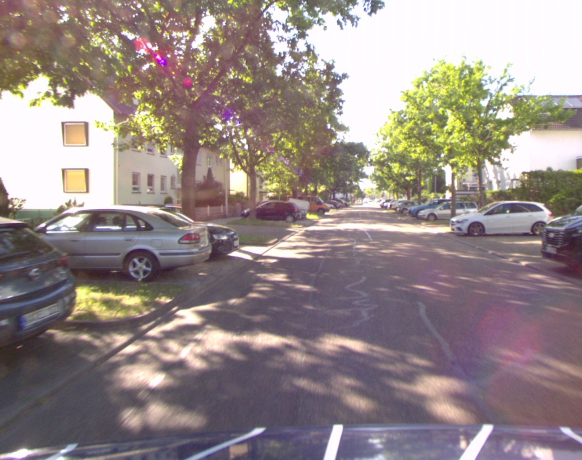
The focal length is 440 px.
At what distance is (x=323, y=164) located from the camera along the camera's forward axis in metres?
47.4

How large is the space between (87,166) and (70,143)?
159 centimetres

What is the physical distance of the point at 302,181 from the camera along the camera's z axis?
154ft

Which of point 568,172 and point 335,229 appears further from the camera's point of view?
point 568,172

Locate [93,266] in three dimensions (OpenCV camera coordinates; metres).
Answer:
(-3.59, 0.64, 8.75)

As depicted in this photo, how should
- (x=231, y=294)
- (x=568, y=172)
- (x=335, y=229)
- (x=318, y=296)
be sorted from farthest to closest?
(x=568, y=172), (x=335, y=229), (x=231, y=294), (x=318, y=296)

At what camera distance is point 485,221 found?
723 inches

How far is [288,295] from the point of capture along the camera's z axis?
26.6 ft

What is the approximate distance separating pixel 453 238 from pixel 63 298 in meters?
16.9

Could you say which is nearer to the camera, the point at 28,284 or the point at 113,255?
the point at 28,284

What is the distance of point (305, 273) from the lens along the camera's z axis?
10194 mm

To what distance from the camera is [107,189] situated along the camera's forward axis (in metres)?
27.9

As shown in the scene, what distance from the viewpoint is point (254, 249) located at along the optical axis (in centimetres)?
1553

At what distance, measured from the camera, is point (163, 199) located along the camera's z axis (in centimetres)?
3447

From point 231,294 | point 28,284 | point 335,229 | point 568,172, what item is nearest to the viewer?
point 28,284

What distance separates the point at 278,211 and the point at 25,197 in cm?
1518

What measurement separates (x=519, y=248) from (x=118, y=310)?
42.7 feet

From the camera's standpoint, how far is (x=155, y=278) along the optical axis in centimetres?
878

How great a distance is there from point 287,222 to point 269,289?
809 inches

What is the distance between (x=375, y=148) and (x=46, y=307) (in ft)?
167

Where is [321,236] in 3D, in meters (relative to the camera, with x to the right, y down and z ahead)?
(1.52, 0.28, 19.79)

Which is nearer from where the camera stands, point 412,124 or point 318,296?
point 318,296

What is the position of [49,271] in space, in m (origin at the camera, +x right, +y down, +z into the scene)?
(-2.44, 0.41, 4.92)
